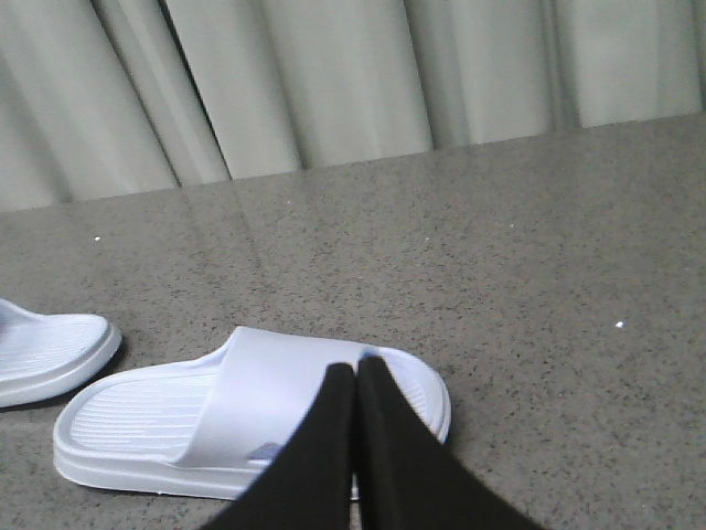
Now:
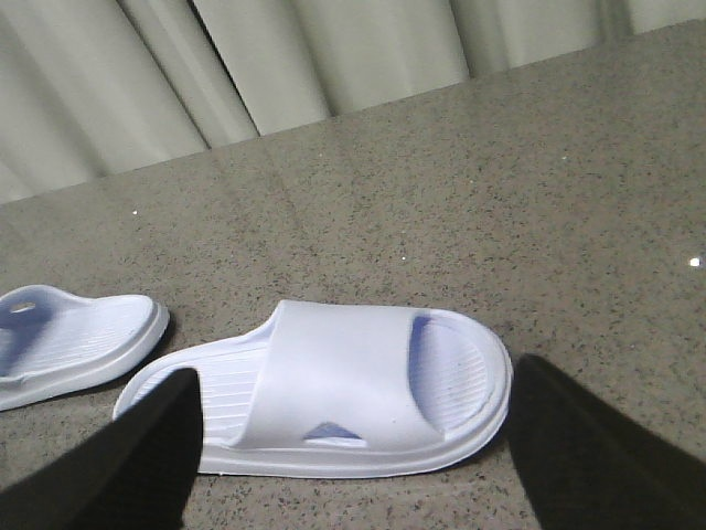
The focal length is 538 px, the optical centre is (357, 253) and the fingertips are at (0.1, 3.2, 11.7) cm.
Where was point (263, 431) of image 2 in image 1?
[206, 449]
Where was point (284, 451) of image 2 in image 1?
[225, 470]
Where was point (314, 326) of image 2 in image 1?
[267, 352]
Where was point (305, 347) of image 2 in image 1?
[255, 370]
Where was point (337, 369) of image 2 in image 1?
[285, 393]
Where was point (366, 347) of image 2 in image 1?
[315, 374]
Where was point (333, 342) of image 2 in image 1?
[284, 368]
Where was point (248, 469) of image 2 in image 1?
[187, 490]
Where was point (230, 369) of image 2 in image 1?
[178, 392]
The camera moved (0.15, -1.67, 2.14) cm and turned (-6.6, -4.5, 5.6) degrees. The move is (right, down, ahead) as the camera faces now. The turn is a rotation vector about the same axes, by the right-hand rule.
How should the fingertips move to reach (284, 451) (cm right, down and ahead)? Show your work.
In image 1: (225, 470)
Lens distortion: small
Without the rotation = (225, 470) rotated by (6.6, 4.5, -5.6) degrees = (291, 407)
Parallax in y = 407 - 451 = -44 px
Pixels from centre = 407 - 253 = 154 px
Depth = (focal length * move down - pixels from centre * move ahead) / parallax = (538 * (-1.67) - 154 * 2.14) / (-44) = (-898.46 - 329.56) / (-44) = -1228.02 / (-44) = 27.9 cm
Right of the camera = (x - centre x) * depth / focal length = (284 - 357) * 27.9 / 538 = -3.8 cm
Down from the camera = (y - centre y) * depth / focal length = (451 - 253) * 27.9 / 538 = 10.3 cm
From the fingertips = (right, down, depth) - fingertips = (-3.8, 10.3, 27.9) - (0.1, 3.2, 11.7) = (-3.9, 7.1, 16.2) cm
Between the fingers? no
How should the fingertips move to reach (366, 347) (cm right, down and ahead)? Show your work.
In image 1: (315, 374)
Lens distortion: small
Without the rotation = (315, 374) rotated by (6.6, 4.5, -5.6) degrees = (366, 312)
Parallax in y = 312 - 347 = -35 px
Pixels from centre = 312 - 253 = 59 px
Depth = (focal length * move down - pixels from centre * move ahead) / parallax = (538 * (-1.67) - 59 * 2.14) / (-35) = (-898.46 - 126.26) / (-35) = -1024.72 / (-35) = 29.3 cm
Right of the camera = (x - centre x) * depth / focal length = (366 - 357) * 29.3 / 538 = 0.5 cm
Down from the camera = (y - centre y) * depth / focal length = (347 - 253) * 29.3 / 538 = 5.1 cm
From the fingertips = (right, down, depth) - fingertips = (0.5, 5.1, 29.3) - (0.1, 3.2, 11.7) = (0.4, 1.9, 17.6) cm
Between the fingers? no
